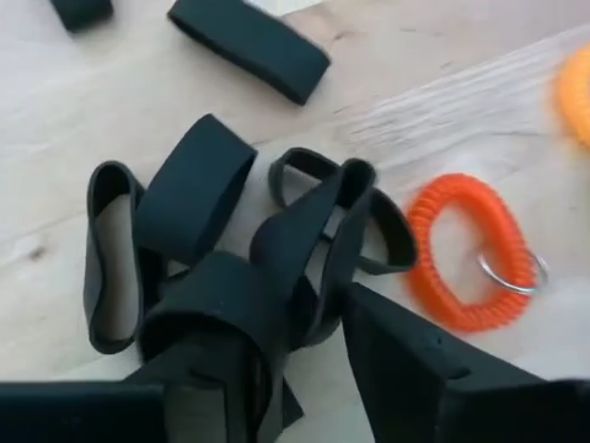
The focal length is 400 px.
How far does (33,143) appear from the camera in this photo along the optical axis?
0.131 metres

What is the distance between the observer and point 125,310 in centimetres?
12.6

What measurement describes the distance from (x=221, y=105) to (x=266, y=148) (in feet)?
0.075

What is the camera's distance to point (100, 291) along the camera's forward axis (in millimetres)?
124

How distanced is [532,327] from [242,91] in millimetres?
138

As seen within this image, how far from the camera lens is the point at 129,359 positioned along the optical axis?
4.88 inches

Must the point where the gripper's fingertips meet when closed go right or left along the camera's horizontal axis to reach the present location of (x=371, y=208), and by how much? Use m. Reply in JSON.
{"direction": "right", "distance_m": 0.024}

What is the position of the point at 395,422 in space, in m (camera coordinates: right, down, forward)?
(0.019, 0.038, 0.076)

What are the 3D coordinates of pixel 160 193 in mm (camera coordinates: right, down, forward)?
(-36, -7, 104)

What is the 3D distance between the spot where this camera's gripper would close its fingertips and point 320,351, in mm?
35

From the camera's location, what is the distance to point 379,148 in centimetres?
15.3

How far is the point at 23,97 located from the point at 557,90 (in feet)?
0.681

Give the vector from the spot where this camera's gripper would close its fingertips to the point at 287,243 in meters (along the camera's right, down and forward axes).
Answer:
(-0.004, -0.015, -0.006)

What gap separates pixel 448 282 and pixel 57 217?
139mm

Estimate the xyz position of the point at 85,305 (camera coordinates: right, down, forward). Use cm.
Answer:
(-6.7, 2.7, 12.3)

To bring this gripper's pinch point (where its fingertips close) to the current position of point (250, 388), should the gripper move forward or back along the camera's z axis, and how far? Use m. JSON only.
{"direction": "back", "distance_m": 0.027}

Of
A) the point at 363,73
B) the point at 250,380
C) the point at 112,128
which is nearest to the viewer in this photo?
the point at 250,380

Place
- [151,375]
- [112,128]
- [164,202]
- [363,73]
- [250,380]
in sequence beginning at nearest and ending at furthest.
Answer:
[151,375] < [250,380] < [164,202] < [112,128] < [363,73]

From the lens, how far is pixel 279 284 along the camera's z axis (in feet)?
0.323

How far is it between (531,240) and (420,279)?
0.167 ft

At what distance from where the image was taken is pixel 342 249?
0.105 m

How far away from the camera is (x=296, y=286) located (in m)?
0.101

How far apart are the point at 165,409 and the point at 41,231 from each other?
118 millimetres

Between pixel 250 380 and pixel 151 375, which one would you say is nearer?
pixel 151 375

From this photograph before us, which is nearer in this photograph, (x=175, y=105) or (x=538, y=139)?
(x=175, y=105)

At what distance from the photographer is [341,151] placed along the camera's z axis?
0.150m

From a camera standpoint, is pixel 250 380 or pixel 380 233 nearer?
pixel 250 380
